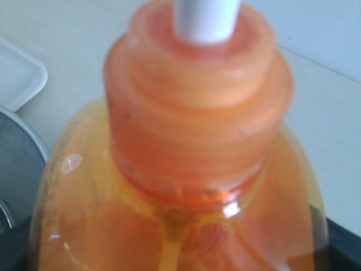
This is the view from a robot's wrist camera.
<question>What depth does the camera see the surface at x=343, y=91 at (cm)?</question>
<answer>37.2</answer>
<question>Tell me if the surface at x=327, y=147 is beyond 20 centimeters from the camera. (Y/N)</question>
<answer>Y</answer>
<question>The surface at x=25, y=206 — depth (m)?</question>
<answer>0.230</answer>
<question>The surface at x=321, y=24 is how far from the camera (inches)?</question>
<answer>13.7</answer>
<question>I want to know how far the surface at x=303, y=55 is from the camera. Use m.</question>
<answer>0.392</answer>
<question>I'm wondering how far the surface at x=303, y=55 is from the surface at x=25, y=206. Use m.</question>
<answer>0.378</answer>
